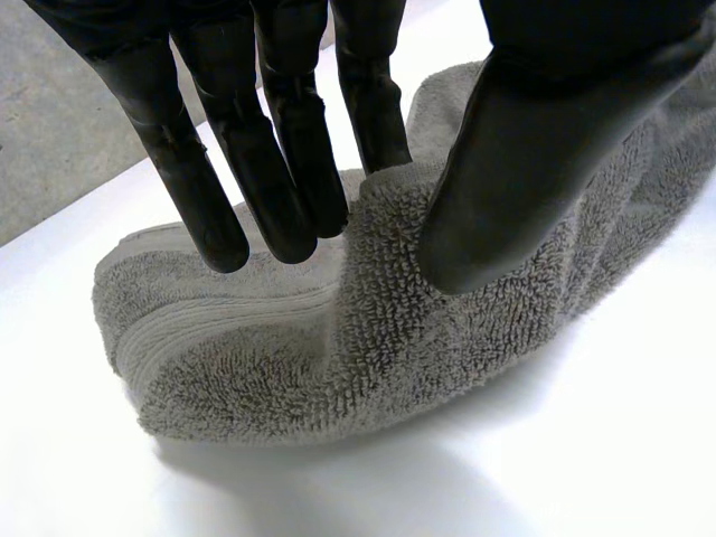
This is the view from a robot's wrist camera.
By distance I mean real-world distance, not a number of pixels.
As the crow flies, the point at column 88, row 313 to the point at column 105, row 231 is 15.2 centimeters.
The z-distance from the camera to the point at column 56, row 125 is 58.4 centimeters.
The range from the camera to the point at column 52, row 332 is 41.0 centimeters.
